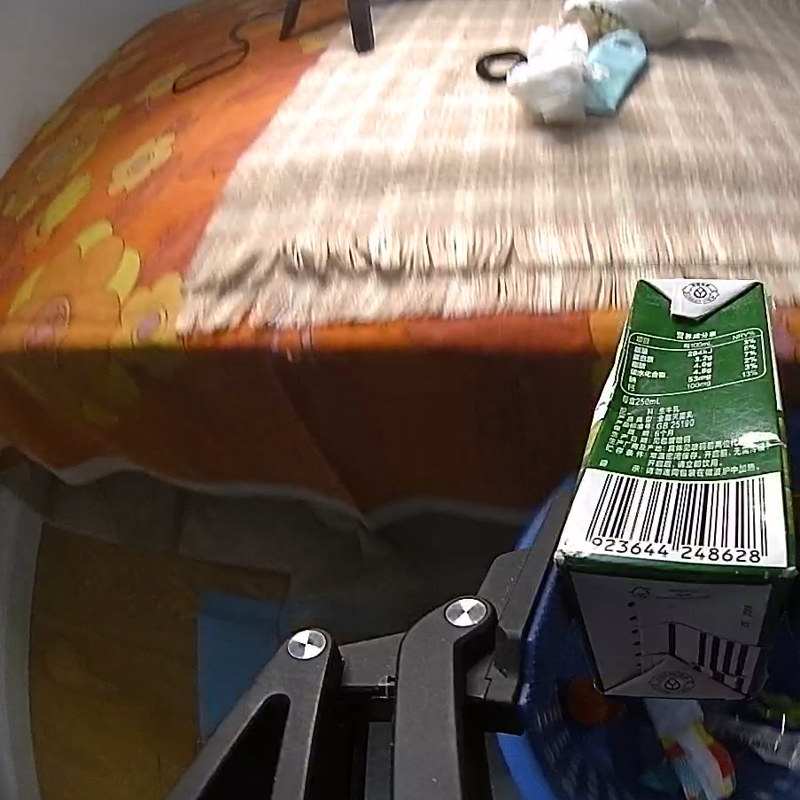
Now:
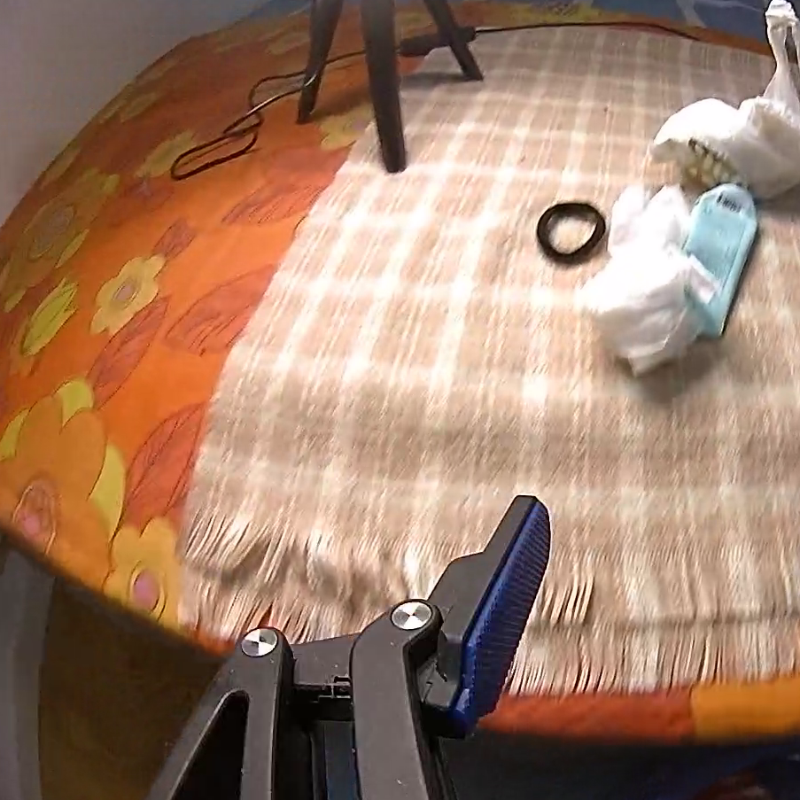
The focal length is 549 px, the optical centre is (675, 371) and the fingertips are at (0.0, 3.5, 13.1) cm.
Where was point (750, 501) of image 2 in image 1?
[637, 197]
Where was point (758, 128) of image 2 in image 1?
out of view
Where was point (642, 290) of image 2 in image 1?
[549, 69]
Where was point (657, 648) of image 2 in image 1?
[561, 281]
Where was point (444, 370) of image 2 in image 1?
[407, 140]
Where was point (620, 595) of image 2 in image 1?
[532, 249]
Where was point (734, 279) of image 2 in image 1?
[626, 83]
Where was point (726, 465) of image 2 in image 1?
[616, 175]
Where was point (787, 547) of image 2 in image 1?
[668, 225]
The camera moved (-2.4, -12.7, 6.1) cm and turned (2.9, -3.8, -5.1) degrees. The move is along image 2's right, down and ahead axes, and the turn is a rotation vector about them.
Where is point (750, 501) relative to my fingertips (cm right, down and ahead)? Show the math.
In image 1: (637, 197)
Lens distortion: small
With the camera's turn undone = (637, 197) rotated by (-2.9, 3.8, 5.1) degrees = (688, 226)
Disparity in y = 226 - 501 = -275 px
Pixels from centre = 226 - 371 = -145 px
Depth = (focal length * move down - pixels from centre * move ahead) / disparity = (549 * (-12.7) - (-145) * 6.1) / (-275) = (-6972.3 - (-884.5)) / (-275) = -6087.8 / (-275) = 22.1 cm
Right of the camera ~ 3.1 cm
Down from the camera ~ 5.4 cm
Offset = (right, down, depth) - fingertips = (3.1, 5.4, 22.1) - (0.0, 3.5, 13.1) = (3.1, 1.9, 9.0) cm
Between the fingers? no
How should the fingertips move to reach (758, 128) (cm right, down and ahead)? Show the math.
In image 1: out of view, so can't triangulate
Depth ~ 29.0 cm
Right of the camera ~ 4.8 cm
Down from the camera ~ -13.9 cm
Offset = (right, down, depth) - fingertips = (4.8, -13.9, 29.0) - (0.0, 3.5, 13.1) = (4.8, -17.4, 15.9) cm
Between the fingers? no
